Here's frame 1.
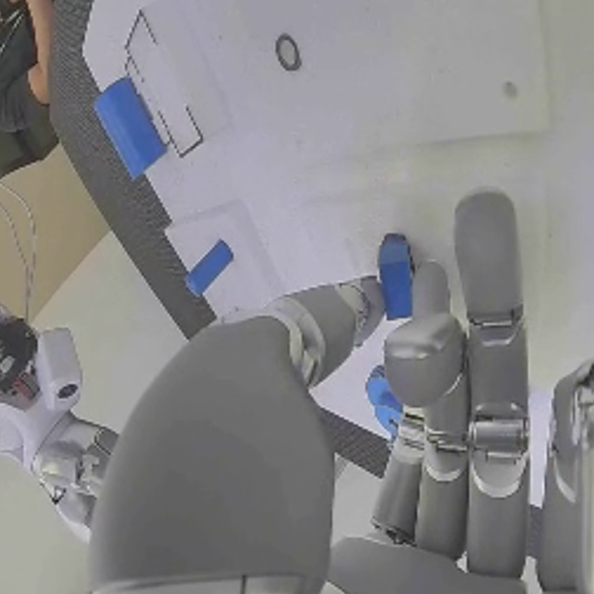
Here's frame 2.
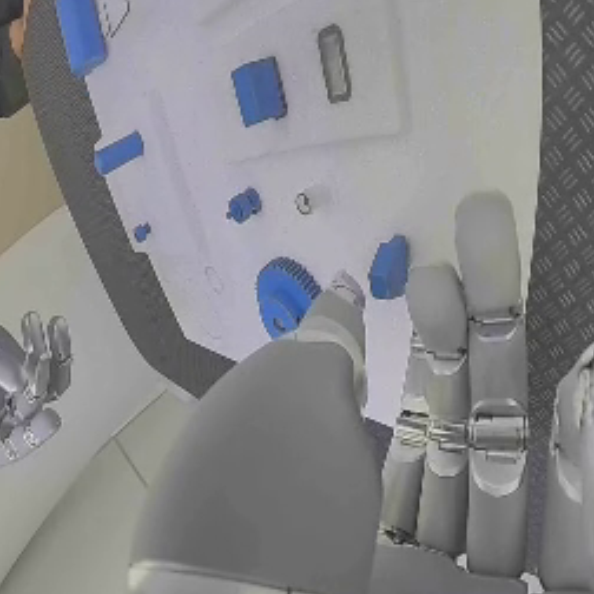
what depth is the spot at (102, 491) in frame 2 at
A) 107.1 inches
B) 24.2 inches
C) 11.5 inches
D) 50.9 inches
D
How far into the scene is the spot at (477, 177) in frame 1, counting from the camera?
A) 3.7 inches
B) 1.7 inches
A
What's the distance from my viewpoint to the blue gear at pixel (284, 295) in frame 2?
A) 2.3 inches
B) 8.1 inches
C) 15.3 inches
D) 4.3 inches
B
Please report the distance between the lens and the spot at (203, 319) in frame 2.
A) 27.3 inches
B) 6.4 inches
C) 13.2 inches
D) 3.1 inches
C
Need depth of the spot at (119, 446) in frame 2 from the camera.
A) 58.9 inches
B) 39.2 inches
A
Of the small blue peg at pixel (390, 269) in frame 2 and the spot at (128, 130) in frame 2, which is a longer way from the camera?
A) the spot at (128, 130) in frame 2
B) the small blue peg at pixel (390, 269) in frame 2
A
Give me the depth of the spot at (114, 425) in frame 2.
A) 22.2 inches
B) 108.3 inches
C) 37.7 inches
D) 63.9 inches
D
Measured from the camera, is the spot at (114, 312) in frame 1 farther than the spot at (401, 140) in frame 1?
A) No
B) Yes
B
